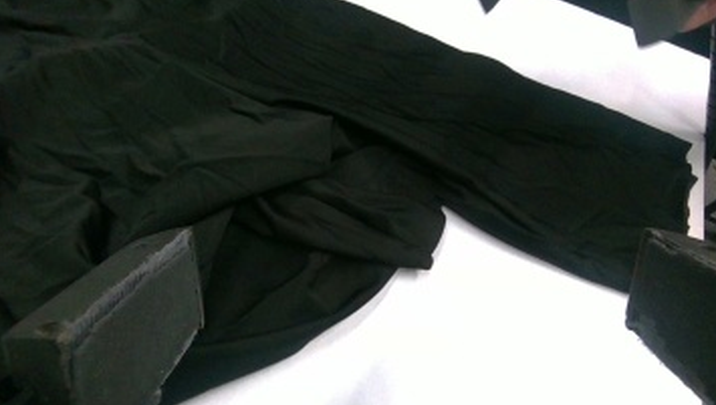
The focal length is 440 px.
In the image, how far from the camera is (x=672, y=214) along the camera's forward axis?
0.277 metres

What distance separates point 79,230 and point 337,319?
11.9 cm

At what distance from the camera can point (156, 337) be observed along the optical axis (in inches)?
2.88

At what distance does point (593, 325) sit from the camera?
215 millimetres

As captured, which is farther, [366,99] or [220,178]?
[366,99]

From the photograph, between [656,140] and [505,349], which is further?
[656,140]

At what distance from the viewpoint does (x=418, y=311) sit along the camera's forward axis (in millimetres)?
206

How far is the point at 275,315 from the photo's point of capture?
0.630 ft

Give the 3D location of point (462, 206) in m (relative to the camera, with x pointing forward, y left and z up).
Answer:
(0.251, -0.061, -0.002)

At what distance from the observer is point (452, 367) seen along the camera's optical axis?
190mm

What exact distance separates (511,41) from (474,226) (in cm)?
23.0

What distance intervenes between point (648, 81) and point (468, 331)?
1.084 ft

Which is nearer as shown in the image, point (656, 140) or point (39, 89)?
point (39, 89)

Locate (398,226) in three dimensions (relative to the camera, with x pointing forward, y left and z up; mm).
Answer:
(227, -21, -13)

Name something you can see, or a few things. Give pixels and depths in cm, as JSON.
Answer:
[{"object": "table", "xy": [402, 305], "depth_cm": 20.7}]

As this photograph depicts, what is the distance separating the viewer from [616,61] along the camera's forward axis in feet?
1.322

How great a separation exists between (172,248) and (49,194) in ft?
0.572

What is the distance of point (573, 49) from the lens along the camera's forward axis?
15.93 inches
